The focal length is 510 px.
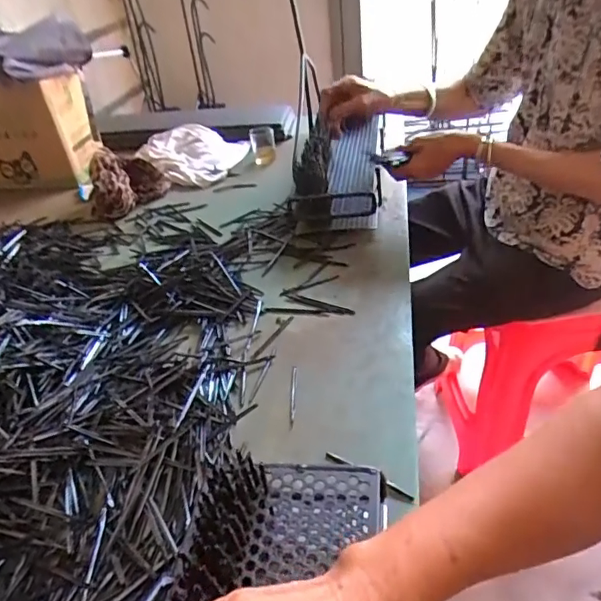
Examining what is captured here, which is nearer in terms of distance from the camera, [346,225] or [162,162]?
[346,225]

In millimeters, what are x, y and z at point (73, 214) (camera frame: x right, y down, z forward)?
(-500, -189, 1127)

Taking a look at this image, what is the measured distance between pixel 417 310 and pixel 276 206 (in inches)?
14.16

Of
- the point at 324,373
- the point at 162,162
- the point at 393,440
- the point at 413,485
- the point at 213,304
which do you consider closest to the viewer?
the point at 413,485

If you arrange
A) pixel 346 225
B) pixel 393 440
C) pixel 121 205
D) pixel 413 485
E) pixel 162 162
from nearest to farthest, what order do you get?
pixel 413 485 < pixel 393 440 < pixel 346 225 < pixel 121 205 < pixel 162 162

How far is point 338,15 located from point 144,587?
7.856ft

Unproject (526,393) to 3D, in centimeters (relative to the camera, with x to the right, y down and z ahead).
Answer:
(46.2, 19.0, 104.8)

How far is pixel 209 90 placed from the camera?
2.01 m

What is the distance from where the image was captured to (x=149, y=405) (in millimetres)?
602

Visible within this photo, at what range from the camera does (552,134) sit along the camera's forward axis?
0.77m

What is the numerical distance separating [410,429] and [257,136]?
908 millimetres

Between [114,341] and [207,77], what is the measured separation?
153.0 cm

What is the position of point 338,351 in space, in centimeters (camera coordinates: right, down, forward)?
(5.0, 6.7, 67.2)

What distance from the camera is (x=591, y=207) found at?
2.606 feet

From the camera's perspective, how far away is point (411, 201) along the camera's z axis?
109.8cm

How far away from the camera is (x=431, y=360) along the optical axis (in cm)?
111.4

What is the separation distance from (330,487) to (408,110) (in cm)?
82.2

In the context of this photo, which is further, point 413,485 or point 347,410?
point 347,410

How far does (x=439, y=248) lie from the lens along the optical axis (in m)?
1.17

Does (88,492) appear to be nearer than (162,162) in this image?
Yes

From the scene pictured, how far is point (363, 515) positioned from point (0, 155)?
127.9 cm

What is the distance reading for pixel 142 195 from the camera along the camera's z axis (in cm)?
116.3

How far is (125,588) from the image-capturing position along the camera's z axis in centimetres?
42.4
